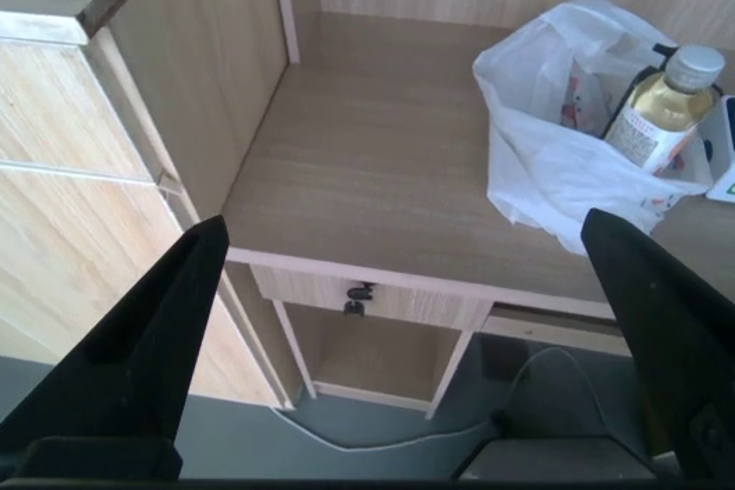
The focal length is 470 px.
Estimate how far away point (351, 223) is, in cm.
50.1
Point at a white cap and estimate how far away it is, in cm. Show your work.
Position in the image: (696, 64)
Edges: (695, 45), (695, 91)
Size in pixels = 91 - 45 = 46 px
Real size: about 3.9 cm
Depth = focal length * real size / size in pixels = 470 * 3.9 / 46 = 39.8 cm
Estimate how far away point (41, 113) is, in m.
0.34
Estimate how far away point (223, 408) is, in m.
1.06
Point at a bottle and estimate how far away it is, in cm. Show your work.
Position in the image: (668, 105)
Edges: (642, 82), (698, 123)
Size in pixels = sqrt((698 - 642)^2 + (123 - 82)^2) = 69 px
Real size: about 6.0 cm
Depth = focal length * real size / size in pixels = 470 * 6.0 / 69 = 40.9 cm
